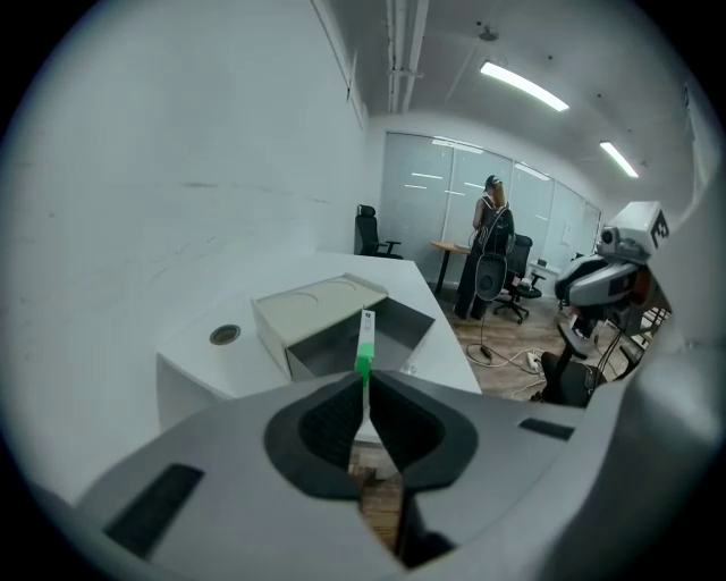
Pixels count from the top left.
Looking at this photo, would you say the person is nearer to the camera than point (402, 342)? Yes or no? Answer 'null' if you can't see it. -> No.
